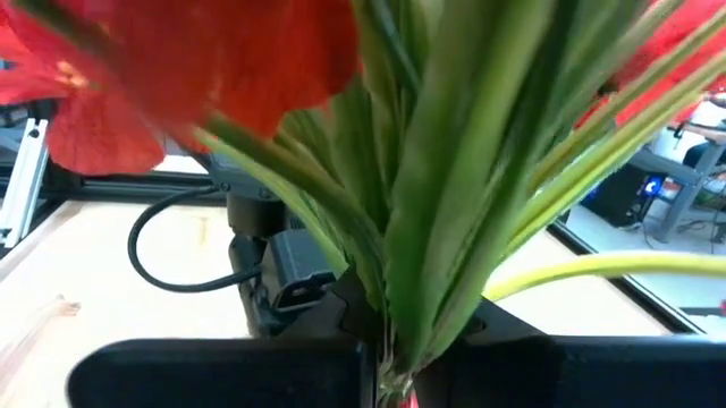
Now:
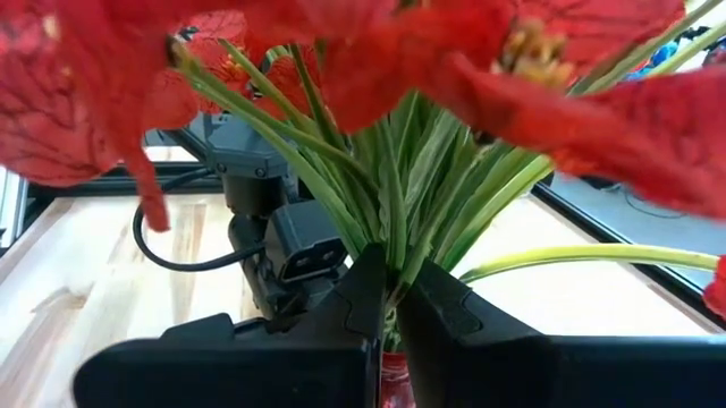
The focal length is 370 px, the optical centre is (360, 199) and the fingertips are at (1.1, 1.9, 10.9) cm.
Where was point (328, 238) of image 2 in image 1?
[325, 270]
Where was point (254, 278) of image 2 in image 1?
[249, 302]
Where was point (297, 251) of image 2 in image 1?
[293, 281]
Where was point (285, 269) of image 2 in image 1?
[279, 298]
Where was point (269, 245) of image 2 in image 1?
[266, 270]
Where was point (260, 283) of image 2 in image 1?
[254, 309]
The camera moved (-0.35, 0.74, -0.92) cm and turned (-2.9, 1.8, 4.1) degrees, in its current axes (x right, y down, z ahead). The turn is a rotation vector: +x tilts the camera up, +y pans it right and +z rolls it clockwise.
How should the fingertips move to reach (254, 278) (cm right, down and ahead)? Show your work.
Same point in image 1: (249, 302)
Lens distortion: small
Without the rotation = (249, 302) rotated by (2.9, -1.8, -4.1) degrees = (245, 291)
Disparity in y = 291 − 278 = 13 px
Pixels from centre = 291 − 199 = 92 px
Depth = (focal length × move down − pixels from centre × move ahead) ÷ disparity = (370 × 0.74 − 92 × (-0.92)) ÷ 13 = (273.8 − (-84.64)) ÷ 13 = 358.44 ÷ 13 = 27.6 cm
Right of the camera = (x − centre x) × depth ÷ focal length = (254 − 360) × 27.6 ÷ 370 = -7.9 cm
Down from the camera = (y − centre y) × depth ÷ focal length = (278 − 199) × 27.6 ÷ 370 = 5.9 cm
From the fingertips = (right, down, depth) − fingertips = (-7.9, 5.9, 27.6) − (1.1, 1.9, 10.9) = (-9.0, 4.0, 16.7) cm
Is that point where the fingertips would close? no
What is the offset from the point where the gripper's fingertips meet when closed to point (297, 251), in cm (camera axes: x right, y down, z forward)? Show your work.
Same point in image 1: (293, 281)
Lens distortion: small
Without the rotation = (293, 281) rotated by (2.9, -1.8, -4.1) degrees = (287, 267)
Disparity in y = 267 − 251 = 16 px
Pixels from centre = 267 − 199 = 68 px
Depth = (focal length × move down − pixels from centre × move ahead) ÷ disparity = (370 × 0.74 − 68 × (-0.92)) ÷ 16 = (273.8 − (-62.56)) ÷ 16 = 336.36 ÷ 16 = 21.0 cm
Right of the camera = (x − centre x) × depth ÷ focal length = (297 − 360) × 21.0 ÷ 370 = -3.6 cm
Down from the camera = (y − centre y) × depth ÷ focal length = (251 − 199) × 21.0 ÷ 370 = 3.0 cm
From the fingertips = (right, down, depth) − fingertips = (-3.6, 3.0, 21.0) − (1.1, 1.9, 10.9) = (-4.7, 1.1, 10.1) cm
Is that point where the fingertips would close? no
